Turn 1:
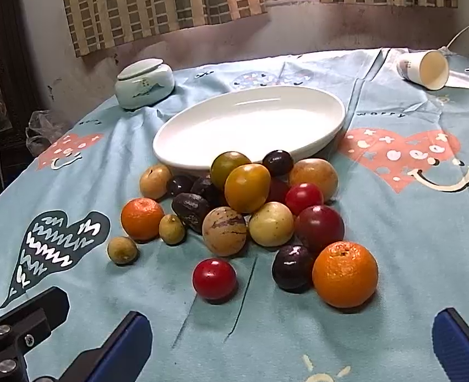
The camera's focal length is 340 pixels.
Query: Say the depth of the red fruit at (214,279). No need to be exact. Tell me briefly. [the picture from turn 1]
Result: Around 10 inches.
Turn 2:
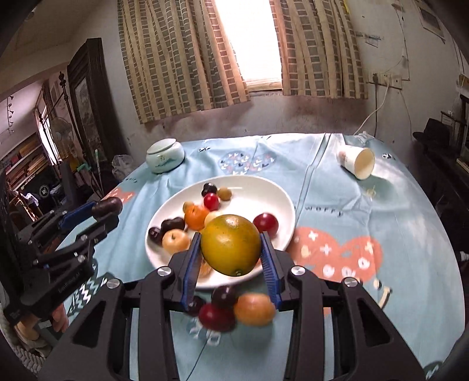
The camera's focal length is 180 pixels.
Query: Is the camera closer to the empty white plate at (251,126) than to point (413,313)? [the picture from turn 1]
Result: No.
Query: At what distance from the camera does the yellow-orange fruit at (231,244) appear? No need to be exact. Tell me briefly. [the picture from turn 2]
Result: Maybe 4 inches.
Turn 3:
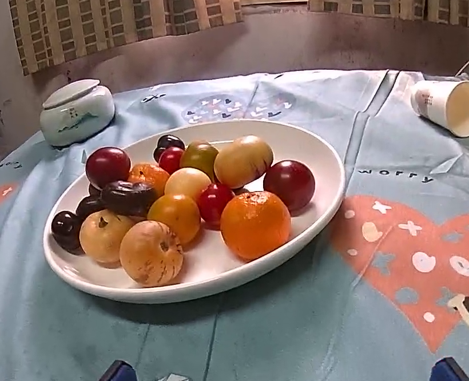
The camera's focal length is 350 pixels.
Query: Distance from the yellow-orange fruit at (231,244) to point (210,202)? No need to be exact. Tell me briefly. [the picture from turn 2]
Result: 9 inches
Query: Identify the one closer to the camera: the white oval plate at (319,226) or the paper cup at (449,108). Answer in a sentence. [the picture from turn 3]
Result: It's the white oval plate.
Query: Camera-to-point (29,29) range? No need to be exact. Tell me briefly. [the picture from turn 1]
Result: Depth: 55 inches.
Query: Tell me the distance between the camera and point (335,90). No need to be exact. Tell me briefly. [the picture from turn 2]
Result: Estimated at 25 inches.
